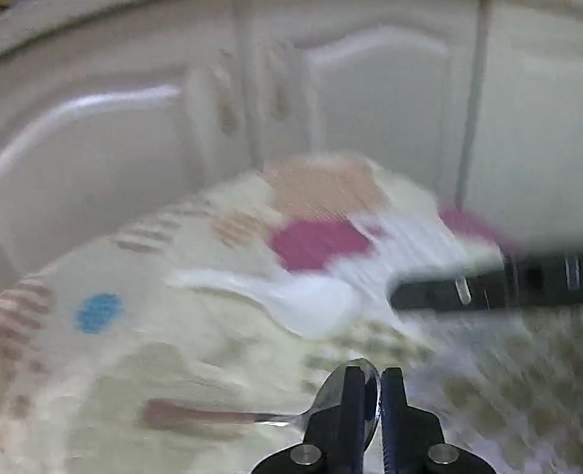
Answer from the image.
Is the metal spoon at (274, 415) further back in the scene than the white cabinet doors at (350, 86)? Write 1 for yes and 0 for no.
0
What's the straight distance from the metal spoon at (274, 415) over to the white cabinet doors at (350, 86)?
46.1 centimeters
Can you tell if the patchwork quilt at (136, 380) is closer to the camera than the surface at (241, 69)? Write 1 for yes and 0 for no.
1
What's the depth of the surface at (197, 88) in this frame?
42.2 centimeters
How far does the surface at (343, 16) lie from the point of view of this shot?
45.5 centimeters
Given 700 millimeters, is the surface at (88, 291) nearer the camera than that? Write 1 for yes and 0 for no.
1
